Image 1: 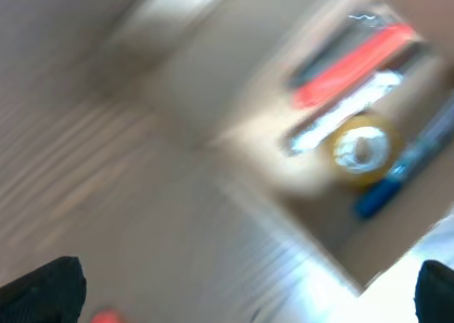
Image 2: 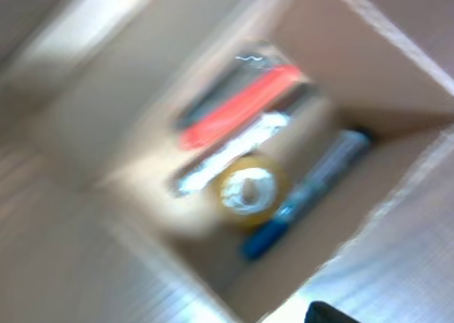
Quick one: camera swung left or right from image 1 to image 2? right
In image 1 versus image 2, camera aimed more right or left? left
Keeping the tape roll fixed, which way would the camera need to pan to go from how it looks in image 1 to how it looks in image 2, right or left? right
